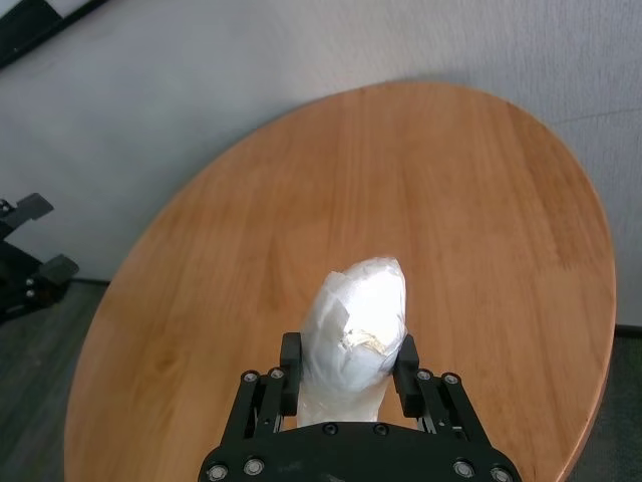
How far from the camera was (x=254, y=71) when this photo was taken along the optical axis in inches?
23.51

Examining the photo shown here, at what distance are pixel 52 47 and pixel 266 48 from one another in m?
0.422

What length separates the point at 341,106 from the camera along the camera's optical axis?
554 millimetres

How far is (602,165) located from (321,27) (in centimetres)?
42.3

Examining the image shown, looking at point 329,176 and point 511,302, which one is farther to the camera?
point 329,176

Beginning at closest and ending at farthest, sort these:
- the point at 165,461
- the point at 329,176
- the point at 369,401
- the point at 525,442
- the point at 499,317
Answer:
the point at 369,401 → the point at 525,442 → the point at 499,317 → the point at 165,461 → the point at 329,176

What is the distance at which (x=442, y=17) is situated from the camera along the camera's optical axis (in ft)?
1.464

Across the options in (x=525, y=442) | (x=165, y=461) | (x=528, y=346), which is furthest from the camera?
(x=165, y=461)

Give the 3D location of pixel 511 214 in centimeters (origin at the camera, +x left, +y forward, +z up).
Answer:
(-15.8, 32.8, 2.4)

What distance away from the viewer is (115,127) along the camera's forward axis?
0.831 meters

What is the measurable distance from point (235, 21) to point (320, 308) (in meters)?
0.513

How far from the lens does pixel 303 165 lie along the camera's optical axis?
517 mm

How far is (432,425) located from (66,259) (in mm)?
283

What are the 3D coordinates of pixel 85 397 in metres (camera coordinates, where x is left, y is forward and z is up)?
(0.272, 0.453, -0.178)

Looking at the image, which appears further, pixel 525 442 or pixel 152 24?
pixel 152 24

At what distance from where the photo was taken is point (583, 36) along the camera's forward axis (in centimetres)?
41.7

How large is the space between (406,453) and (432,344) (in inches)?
7.93

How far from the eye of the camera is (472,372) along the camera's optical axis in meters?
0.271

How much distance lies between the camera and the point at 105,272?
1.890m

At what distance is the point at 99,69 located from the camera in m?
0.698

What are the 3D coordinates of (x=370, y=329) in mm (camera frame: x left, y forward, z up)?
(-17, 137, -30)

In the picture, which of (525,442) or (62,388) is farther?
(62,388)

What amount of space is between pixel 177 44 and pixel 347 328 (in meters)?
0.612
